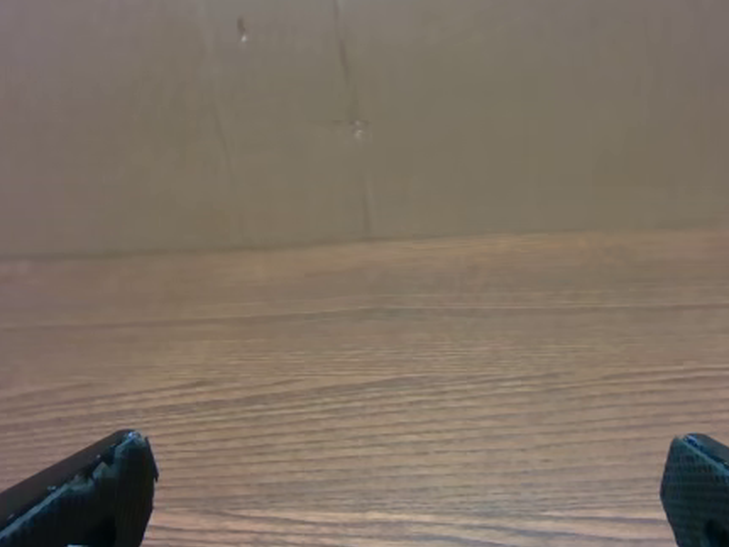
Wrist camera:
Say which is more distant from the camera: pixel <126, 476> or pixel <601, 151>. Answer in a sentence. The more distant is pixel <601, 151>.
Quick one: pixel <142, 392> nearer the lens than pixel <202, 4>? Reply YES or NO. YES
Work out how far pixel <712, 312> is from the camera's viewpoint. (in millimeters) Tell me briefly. 428 millimetres.
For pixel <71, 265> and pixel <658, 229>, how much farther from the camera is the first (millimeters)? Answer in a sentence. Pixel <71, 265> is 132 millimetres farther back.
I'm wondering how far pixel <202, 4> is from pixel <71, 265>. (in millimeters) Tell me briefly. 360 millimetres
